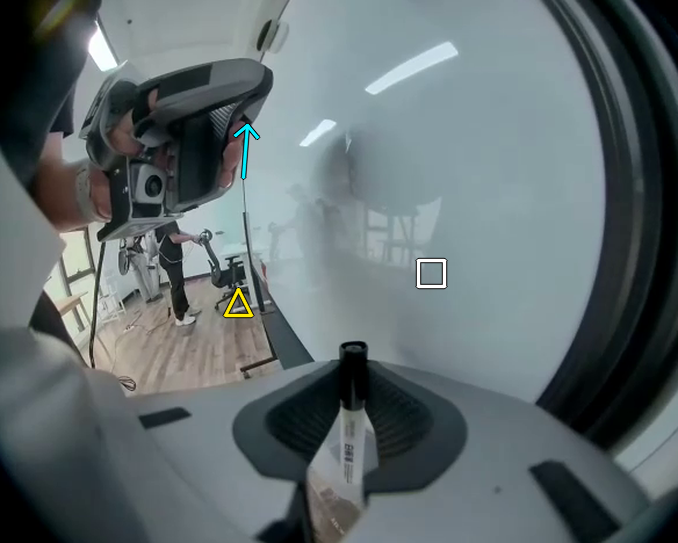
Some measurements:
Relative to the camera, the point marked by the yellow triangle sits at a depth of 2.353 metres.
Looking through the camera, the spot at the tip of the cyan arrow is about 0.110 metres away.
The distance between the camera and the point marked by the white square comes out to 0.091 metres.
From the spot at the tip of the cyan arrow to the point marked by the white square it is 0.175 metres.
